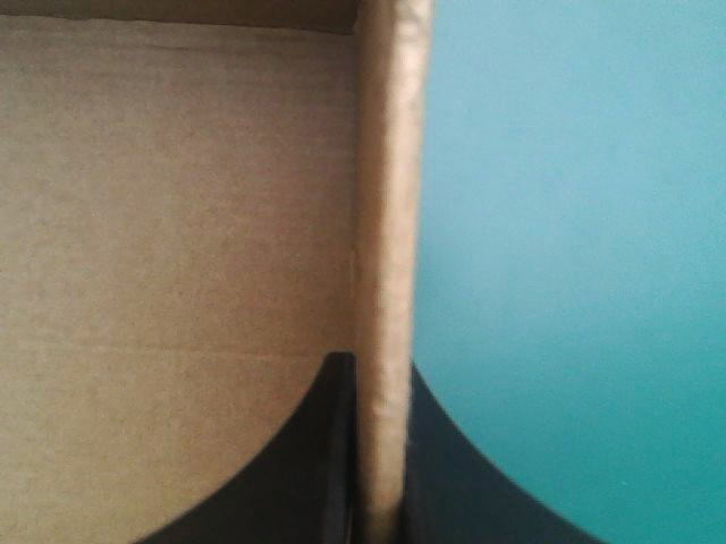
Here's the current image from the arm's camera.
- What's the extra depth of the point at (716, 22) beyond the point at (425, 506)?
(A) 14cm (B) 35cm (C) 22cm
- A
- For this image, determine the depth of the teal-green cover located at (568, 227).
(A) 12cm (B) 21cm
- B
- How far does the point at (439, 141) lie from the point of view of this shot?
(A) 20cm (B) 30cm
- A
